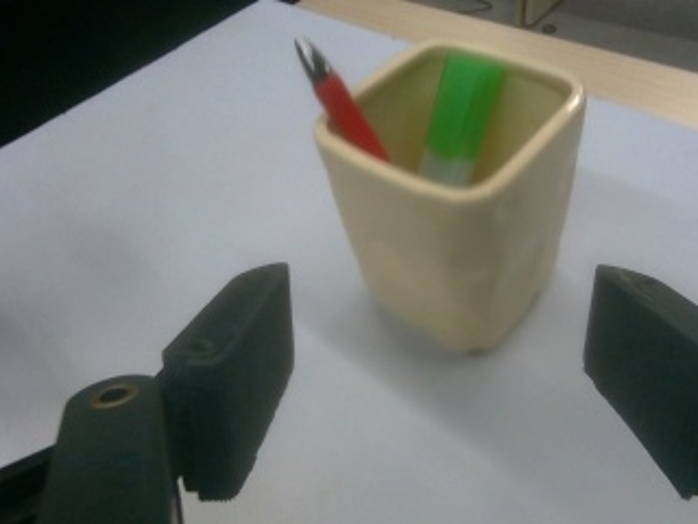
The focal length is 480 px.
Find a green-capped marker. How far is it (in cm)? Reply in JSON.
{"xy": [472, 75], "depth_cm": 19.2}
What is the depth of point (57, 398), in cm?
25.2
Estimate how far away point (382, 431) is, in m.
0.22
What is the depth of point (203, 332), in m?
0.07
